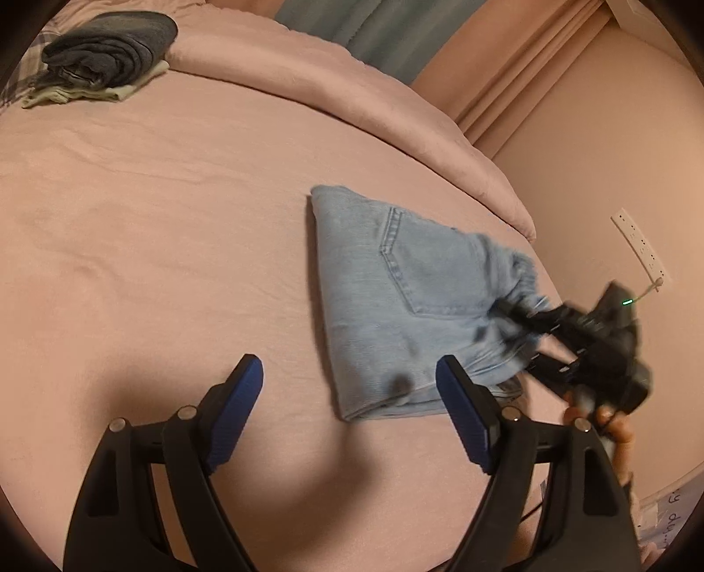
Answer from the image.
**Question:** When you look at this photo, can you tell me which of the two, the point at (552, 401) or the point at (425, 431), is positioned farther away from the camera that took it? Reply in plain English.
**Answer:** As for the point at (552, 401) and the point at (425, 431), the farther away is the point at (552, 401).

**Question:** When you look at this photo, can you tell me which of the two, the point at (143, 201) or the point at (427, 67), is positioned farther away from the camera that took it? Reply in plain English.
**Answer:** As for the point at (143, 201) and the point at (427, 67), the farther away is the point at (427, 67).

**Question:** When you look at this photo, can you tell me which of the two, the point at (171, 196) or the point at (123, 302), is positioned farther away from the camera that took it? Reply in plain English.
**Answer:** As for the point at (171, 196) and the point at (123, 302), the farther away is the point at (171, 196).

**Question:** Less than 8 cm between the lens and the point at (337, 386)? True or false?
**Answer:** False

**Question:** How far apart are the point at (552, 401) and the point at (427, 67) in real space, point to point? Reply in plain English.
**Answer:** The segment joining the point at (552, 401) and the point at (427, 67) has a length of 142.8 cm.

